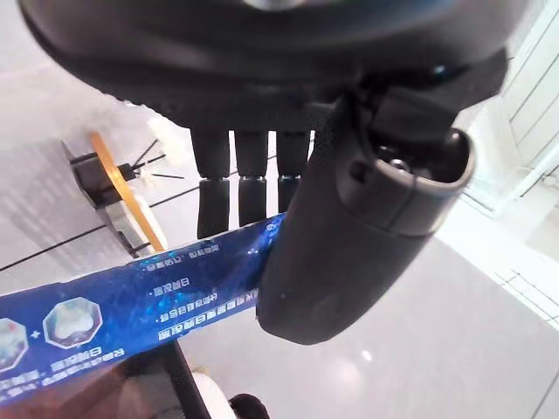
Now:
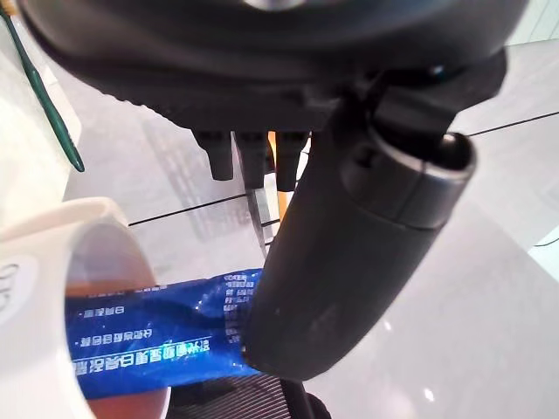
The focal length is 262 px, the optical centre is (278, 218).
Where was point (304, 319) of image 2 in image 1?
on the gripper
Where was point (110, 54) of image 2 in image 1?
on the gripper
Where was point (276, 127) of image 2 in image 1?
on the gripper
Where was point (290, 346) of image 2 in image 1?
on the gripper
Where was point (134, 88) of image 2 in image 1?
on the gripper
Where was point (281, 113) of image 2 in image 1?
on the gripper
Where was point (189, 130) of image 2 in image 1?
on the gripper
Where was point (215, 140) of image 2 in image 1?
on the gripper
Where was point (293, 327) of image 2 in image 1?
on the gripper
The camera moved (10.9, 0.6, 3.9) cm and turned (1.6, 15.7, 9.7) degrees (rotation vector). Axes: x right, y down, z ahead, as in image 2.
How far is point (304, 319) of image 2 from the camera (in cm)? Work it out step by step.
Match in image 1: it moves with the camera, so can't triangulate
Estimated depth ≈ 8.9 cm
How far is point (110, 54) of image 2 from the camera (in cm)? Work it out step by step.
Match in image 1: it moves with the camera, so can't triangulate
Estimated depth ≈ 4.1 cm
